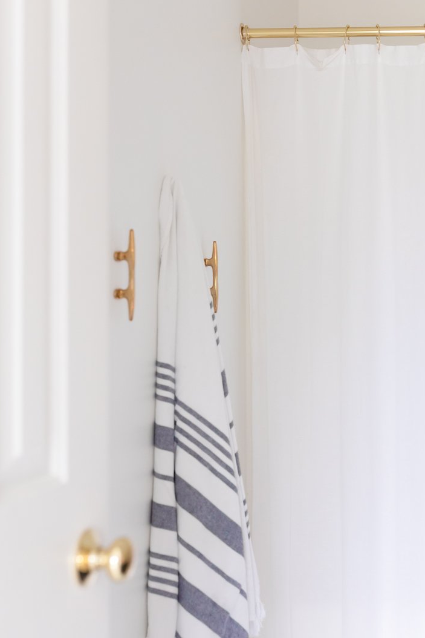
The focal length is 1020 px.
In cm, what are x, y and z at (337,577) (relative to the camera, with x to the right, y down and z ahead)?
(32, 66, 260)

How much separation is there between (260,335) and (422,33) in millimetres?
843

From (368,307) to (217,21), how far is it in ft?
2.59

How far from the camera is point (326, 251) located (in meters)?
2.63

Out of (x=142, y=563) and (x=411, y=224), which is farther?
(x=411, y=224)

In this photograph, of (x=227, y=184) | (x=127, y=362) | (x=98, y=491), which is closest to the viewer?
(x=98, y=491)

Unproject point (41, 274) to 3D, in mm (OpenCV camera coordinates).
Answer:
(-159, -41, 949)

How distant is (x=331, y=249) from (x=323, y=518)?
68cm

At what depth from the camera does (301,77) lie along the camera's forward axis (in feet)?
8.71

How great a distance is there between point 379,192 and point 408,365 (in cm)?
44

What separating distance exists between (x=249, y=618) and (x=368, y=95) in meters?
1.33

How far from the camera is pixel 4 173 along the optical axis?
2.91 feet

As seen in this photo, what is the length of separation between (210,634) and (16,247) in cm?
122

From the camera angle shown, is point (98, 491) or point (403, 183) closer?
point (98, 491)

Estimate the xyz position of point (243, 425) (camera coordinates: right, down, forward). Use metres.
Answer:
(0.08, 0.28, 2.69)

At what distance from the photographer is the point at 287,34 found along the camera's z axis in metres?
2.64

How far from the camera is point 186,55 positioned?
2147mm

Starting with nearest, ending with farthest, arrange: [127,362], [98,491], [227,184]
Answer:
[98,491]
[127,362]
[227,184]

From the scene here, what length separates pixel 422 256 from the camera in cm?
263

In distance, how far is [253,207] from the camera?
265 centimetres

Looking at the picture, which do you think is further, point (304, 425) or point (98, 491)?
point (304, 425)

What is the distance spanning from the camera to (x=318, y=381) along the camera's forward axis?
8.63 ft

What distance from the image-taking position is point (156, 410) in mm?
1907
